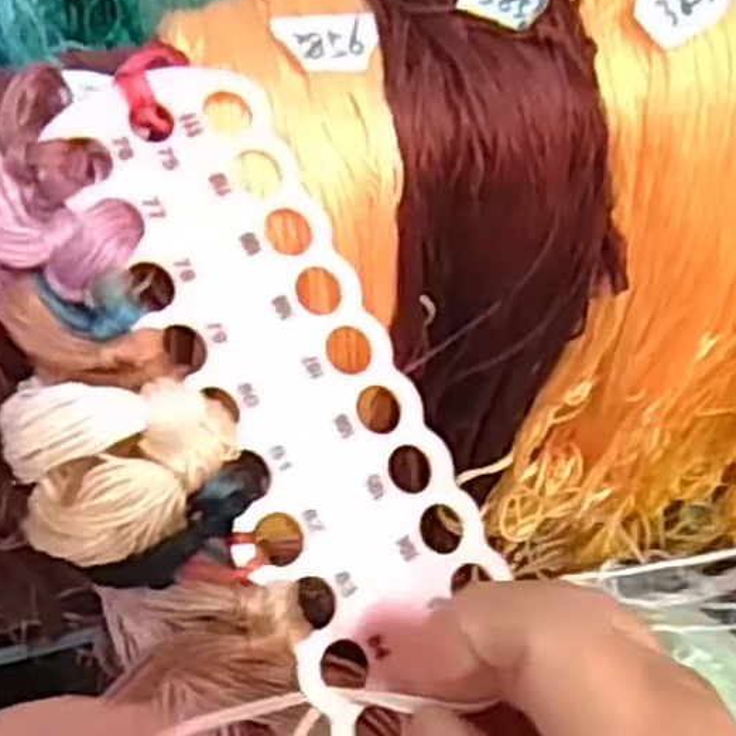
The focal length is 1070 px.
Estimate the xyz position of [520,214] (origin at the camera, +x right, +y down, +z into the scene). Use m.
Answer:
(0.039, -0.040, 0.283)

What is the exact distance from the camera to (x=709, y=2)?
0.914ft

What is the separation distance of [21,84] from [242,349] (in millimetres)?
77

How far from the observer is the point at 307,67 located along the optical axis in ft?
0.86

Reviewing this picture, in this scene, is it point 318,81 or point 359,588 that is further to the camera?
point 318,81

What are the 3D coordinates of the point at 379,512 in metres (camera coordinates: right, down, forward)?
(0.002, 0.033, 0.246)

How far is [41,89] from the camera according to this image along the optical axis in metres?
0.24

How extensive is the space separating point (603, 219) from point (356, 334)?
8.5 cm

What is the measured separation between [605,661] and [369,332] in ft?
0.33

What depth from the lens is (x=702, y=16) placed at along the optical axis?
27.8 centimetres

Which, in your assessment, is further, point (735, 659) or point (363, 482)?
point (735, 659)

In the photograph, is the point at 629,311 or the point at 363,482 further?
the point at 629,311

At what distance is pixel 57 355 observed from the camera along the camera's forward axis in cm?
23.5

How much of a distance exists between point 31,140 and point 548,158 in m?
0.12

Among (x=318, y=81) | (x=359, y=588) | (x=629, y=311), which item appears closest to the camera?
(x=359, y=588)

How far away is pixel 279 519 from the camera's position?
237 mm

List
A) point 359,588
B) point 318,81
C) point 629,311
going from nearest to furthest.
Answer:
point 359,588 → point 318,81 → point 629,311

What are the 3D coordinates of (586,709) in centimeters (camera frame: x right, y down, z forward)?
(3.8, 5.9, 18.3)

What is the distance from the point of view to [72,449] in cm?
22.2

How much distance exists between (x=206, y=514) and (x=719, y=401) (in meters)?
0.25

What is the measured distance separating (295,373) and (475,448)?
0.489 ft

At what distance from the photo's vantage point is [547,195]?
28.0 centimetres

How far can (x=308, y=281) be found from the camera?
0.830ft
